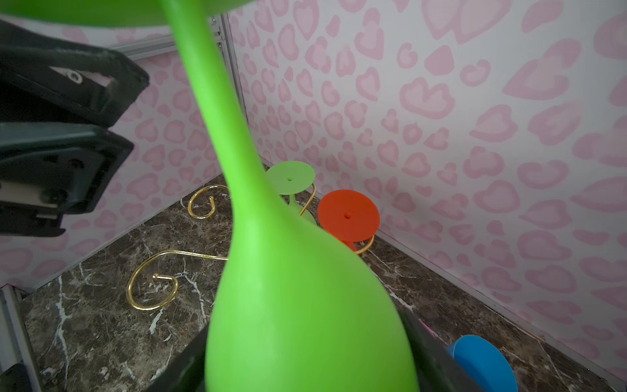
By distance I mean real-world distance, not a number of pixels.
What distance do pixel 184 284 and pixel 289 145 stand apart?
491mm

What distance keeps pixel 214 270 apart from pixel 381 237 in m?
0.478

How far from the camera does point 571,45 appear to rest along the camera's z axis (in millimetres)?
287

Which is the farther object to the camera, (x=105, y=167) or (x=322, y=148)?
(x=322, y=148)

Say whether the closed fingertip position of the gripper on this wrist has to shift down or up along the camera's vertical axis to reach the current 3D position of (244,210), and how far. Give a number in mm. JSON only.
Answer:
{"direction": "up", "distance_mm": 47}

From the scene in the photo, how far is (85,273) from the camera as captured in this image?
56.3 centimetres

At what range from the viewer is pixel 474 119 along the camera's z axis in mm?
393

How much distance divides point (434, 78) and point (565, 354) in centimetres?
62.6

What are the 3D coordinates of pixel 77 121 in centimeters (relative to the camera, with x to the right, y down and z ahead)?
(-14.1, -4.3, 13.2)

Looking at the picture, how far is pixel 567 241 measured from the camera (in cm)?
39.4

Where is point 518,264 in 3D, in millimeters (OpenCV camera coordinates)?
(445, 136, 470)

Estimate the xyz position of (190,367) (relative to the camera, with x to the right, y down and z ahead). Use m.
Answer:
(-0.041, 0.053, 0.073)

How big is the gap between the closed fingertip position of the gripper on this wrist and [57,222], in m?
0.165

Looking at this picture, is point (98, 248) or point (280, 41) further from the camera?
point (98, 248)

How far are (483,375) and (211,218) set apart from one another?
0.723 meters

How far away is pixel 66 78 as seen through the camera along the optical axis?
121mm

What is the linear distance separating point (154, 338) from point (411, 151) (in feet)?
2.240

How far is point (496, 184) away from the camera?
16.59 inches

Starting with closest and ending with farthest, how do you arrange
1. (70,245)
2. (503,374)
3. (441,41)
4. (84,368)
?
1. (503,374)
2. (441,41)
3. (84,368)
4. (70,245)

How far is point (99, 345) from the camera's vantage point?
0.462m

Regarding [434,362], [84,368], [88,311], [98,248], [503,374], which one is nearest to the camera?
[434,362]

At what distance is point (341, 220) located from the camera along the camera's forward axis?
261 millimetres

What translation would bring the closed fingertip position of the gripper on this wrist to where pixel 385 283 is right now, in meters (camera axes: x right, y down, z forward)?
(0.191, 0.157, 0.467)

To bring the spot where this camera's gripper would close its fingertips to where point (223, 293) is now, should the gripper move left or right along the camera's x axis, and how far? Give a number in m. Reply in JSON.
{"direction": "left", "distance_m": 0.022}

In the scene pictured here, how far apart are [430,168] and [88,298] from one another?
0.851 meters

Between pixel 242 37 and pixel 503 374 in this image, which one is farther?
pixel 242 37

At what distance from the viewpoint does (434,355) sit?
2.64 inches
